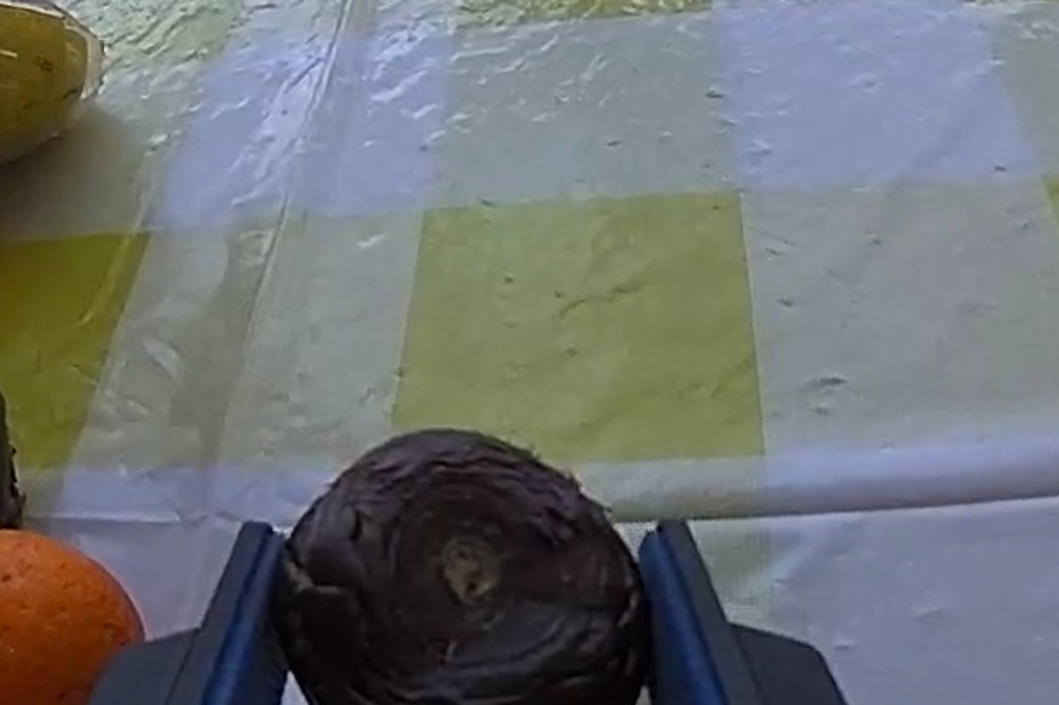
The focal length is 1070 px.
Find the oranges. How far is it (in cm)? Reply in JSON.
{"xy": [7, 645], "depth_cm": 11.6}
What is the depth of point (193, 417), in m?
0.172
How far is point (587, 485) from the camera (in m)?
0.152
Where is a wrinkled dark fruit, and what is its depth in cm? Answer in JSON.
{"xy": [464, 634], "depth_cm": 10.6}
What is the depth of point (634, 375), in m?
0.163
